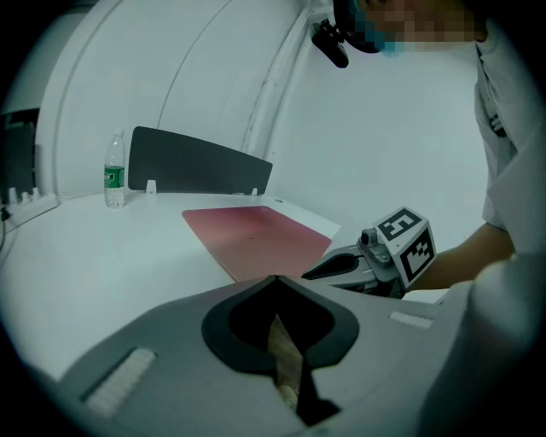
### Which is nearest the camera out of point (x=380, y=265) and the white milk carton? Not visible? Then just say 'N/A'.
N/A

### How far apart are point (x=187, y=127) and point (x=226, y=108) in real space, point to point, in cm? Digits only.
25.1

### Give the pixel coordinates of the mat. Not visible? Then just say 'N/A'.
(x=255, y=238)

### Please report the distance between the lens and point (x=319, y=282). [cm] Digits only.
16.2

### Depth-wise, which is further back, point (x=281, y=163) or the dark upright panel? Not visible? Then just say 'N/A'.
point (x=281, y=163)

